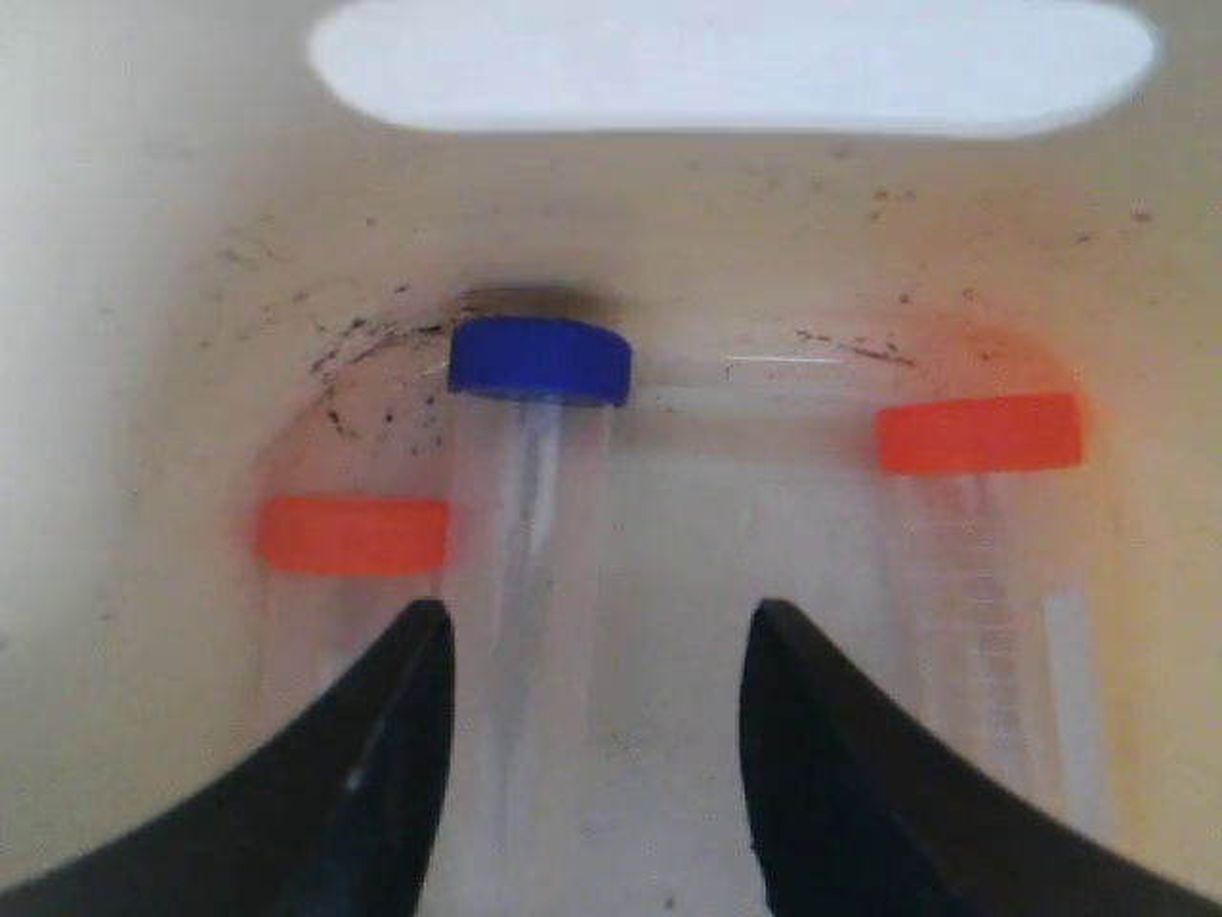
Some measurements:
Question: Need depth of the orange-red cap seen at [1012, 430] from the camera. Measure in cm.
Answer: Approximately 16.9 cm.

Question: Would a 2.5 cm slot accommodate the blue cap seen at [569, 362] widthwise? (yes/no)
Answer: Yes.

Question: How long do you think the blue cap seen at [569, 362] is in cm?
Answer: Approximately 3.3 cm.

